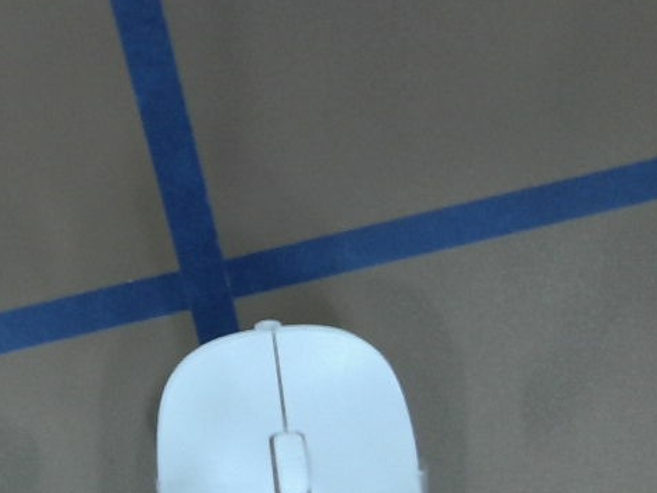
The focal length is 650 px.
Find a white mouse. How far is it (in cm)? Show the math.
Location: (287, 442)
Edge pixels: (157, 431), (412, 431)
Size in pixels = 412 - 157 = 255 px
Actual size: about 5.1 cm
Distance = focal length * actual size / size in pixels = 650 * 5.1 / 255 = 13.0 cm
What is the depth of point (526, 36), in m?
0.143
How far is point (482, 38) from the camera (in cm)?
14.3
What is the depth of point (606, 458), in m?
0.167
